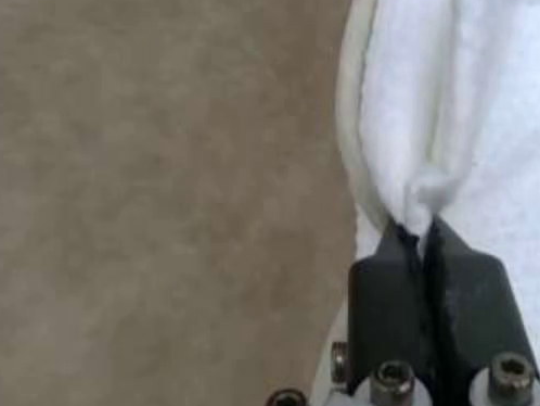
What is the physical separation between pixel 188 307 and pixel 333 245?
11.0 cm

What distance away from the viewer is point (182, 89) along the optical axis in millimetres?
463

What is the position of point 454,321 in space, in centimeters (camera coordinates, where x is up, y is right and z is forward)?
(-1.8, 3.7, 10.0)

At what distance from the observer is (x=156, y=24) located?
0.49 m

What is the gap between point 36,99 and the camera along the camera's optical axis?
0.47 metres

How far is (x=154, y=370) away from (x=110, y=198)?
0.11 metres

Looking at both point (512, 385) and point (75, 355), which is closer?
point (512, 385)

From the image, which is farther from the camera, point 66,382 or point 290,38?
point 290,38

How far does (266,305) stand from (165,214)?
9.6cm

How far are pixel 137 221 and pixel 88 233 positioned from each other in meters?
0.04

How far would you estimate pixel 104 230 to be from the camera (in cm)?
42.1

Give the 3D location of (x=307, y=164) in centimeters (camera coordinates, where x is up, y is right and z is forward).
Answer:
(2.3, 3.2, 42.6)

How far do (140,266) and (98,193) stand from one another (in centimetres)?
6.0

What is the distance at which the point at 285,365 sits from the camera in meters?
0.37

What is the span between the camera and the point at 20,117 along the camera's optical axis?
0.47 m

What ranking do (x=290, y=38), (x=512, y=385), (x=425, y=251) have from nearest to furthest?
1. (x=512, y=385)
2. (x=425, y=251)
3. (x=290, y=38)

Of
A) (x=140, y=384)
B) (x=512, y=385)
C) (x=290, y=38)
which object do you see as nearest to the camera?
(x=512, y=385)

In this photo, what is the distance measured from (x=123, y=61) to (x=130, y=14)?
0.04 meters

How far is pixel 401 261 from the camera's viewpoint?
12.0 cm

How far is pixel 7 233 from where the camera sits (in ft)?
1.40

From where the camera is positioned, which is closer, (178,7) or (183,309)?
(183,309)

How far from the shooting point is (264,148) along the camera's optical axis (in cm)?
43.6

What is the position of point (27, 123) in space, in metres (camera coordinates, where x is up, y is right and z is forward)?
(0.046, -0.187, 0.462)
